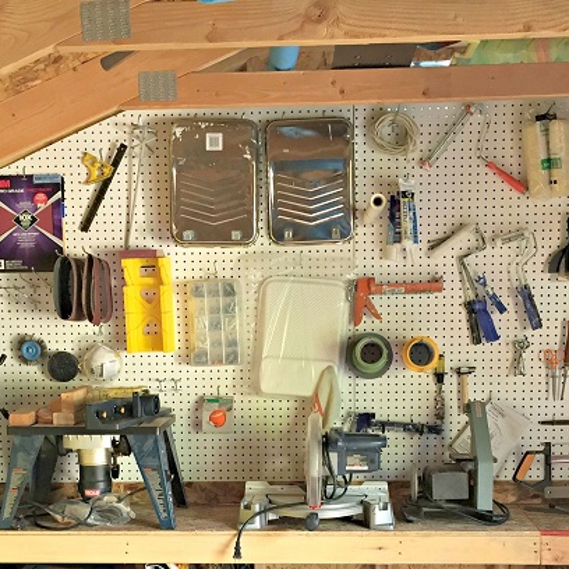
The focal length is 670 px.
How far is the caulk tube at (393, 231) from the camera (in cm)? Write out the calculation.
Edges: (397, 195), (391, 261)
True size across the view ≈ 21.8 cm
Size in pixels = √((397 - 391)² + (261 - 195)²) = 66 px
Distance from the camera = focal length · true size / size in pixels = 670 · 21.8 / 66 = 221.3 cm
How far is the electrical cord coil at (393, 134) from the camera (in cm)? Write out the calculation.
Edges: (368, 134), (418, 134)
True size across the view ≈ 16.6 cm
Size in pixels = 418 - 368 = 50 px
Distance from the camera = focal length · true size / size in pixels = 670 · 16.6 / 50 = 222.4 cm
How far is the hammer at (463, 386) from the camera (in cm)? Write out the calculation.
Edges: (468, 366), (460, 412)
True size across the view ≈ 15.8 cm
Size in pixels = √((468 - 460)² + (412 - 366)²) = 47 px
Distance from the camera = focal length · true size / size in pixels = 670 · 15.8 / 47 = 225.2 cm
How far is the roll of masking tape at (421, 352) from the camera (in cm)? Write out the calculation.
Edges: (400, 354), (440, 354)
True size across the view ≈ 13.1 cm
Size in pixels = 440 - 400 = 40 px
Distance from the camera = focal length · true size / size in pixels = 670 · 13.1 / 40 = 219.4 cm
